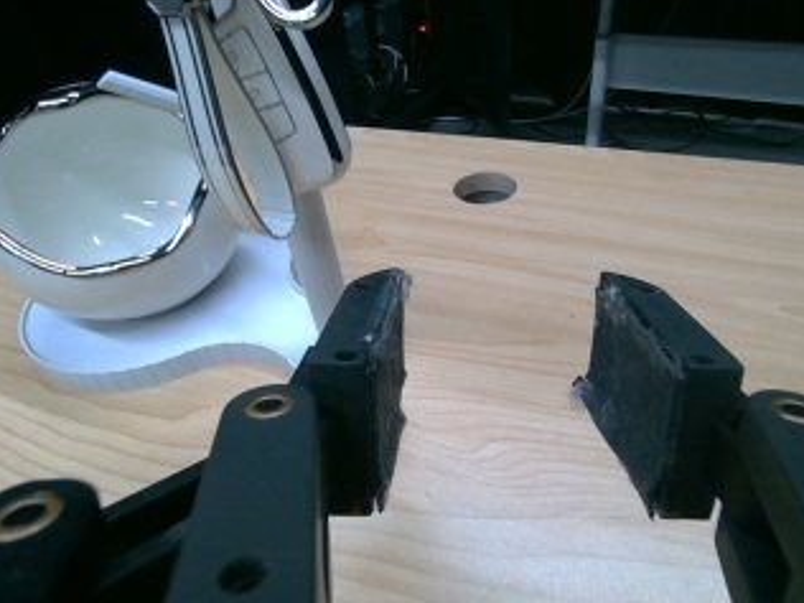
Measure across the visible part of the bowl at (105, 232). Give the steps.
Actual size ≈ 12.6 cm
Edges: (39, 101), (151, 315)
Size in the image = √((151 − 39)² + (315 − 101)²) = 242 px
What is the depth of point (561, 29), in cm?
182.3
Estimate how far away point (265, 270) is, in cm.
35.1
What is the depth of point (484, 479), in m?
0.244
